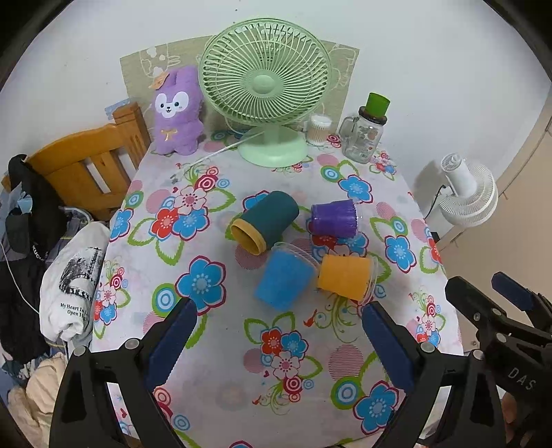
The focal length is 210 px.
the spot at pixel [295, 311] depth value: 0.31 m
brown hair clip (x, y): not in frame
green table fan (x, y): [265, 86]
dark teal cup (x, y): [265, 220]
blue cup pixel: [284, 279]
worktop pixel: [220, 396]
